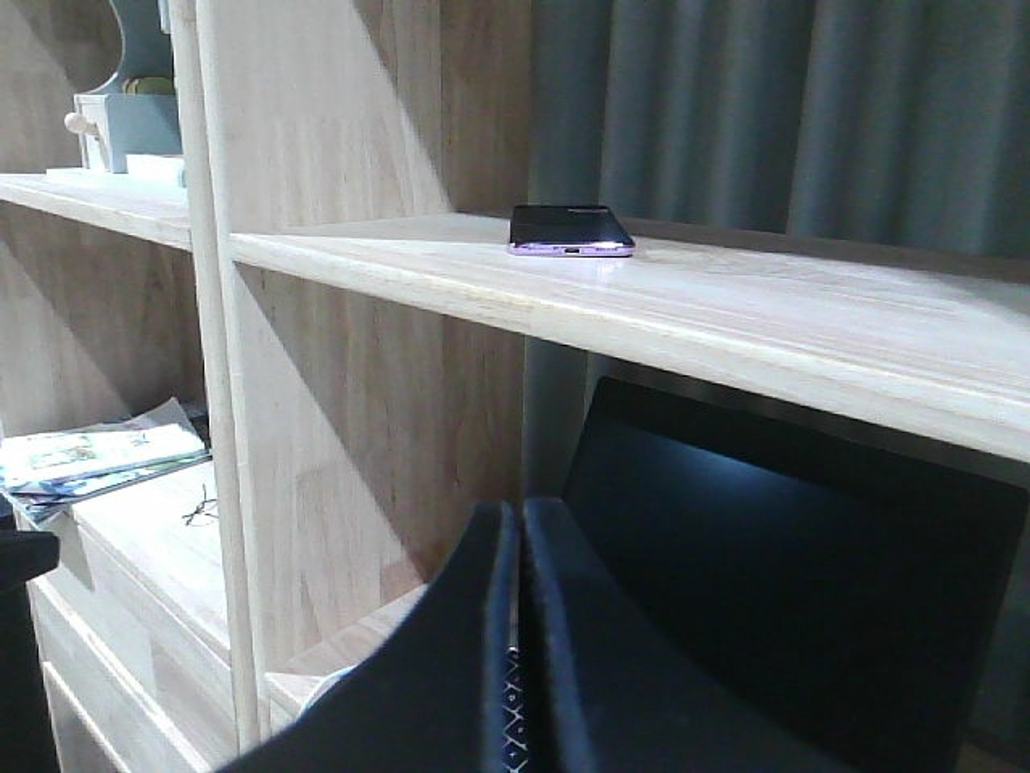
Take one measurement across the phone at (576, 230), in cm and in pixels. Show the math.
Real size ≈ 7.3 cm
Endpoints: (510, 230), (623, 230)
Apparent size = 623 − 510 = 113 px
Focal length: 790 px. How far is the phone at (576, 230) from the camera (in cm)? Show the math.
Distance from the camera = focal length × real size ÷ apparent size = 790 × 7.3 ÷ 113 = 51.0 cm
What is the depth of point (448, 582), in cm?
9.1
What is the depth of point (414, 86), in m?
0.60
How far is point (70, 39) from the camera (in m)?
0.95
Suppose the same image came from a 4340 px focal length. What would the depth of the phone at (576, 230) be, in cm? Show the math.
Distance from the camera = focal length × real size ÷ apparent size = 4340 × 7.3 ÷ 113 = 280.4 cm
